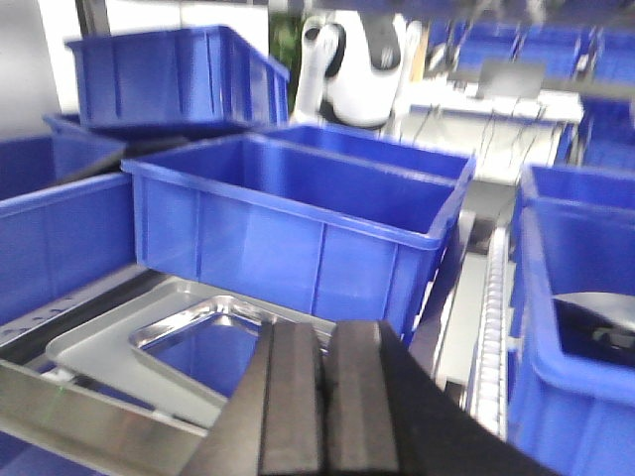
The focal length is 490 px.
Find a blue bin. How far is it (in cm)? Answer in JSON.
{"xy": [190, 79], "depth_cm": 97.1}
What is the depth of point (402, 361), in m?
0.102
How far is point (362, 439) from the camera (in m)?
0.081
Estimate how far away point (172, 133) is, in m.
1.046
